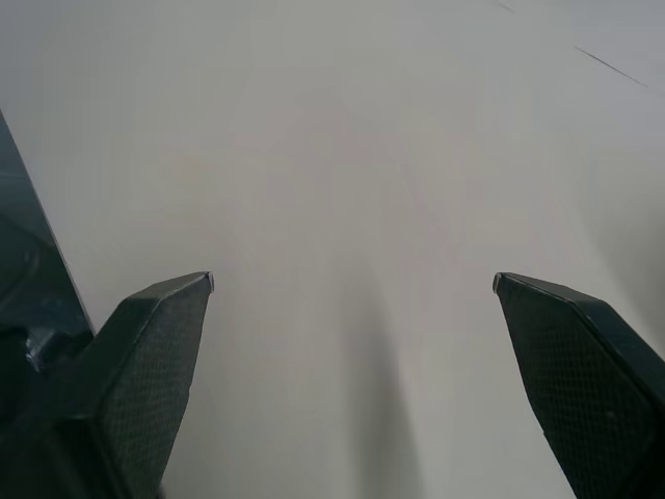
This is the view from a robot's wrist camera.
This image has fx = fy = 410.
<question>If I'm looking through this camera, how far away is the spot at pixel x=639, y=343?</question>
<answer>6.2 centimetres</answer>
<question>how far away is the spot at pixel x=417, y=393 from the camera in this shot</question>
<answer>14.2 centimetres</answer>
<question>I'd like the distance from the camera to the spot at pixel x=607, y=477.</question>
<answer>6.1 centimetres</answer>
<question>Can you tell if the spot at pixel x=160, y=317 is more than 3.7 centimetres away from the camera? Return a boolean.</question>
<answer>True</answer>
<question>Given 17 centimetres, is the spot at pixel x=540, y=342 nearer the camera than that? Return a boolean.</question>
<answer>True</answer>
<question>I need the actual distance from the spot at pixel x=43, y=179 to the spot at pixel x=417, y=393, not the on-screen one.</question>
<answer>18.8 centimetres</answer>
